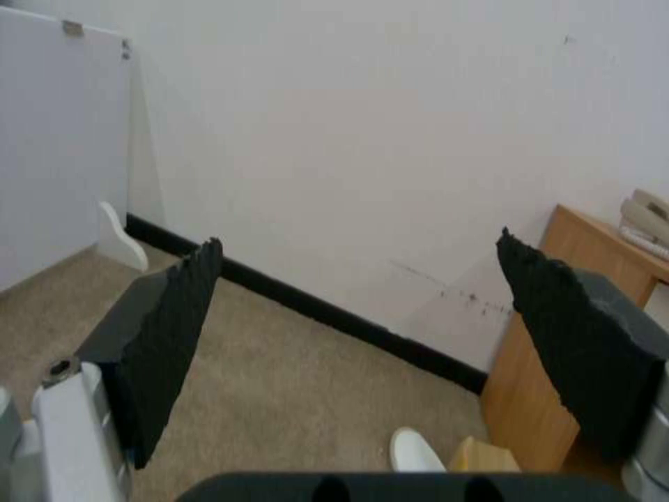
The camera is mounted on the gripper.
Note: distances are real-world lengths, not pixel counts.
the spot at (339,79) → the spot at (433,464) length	25.8 inches
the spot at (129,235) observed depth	38.8 inches
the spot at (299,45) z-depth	30.9 inches
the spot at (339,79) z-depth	31.2 inches
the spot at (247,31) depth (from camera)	31.3 inches
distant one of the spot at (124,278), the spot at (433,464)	the spot at (124,278)
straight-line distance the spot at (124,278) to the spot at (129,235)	7.2 inches
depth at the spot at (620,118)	28.4 inches
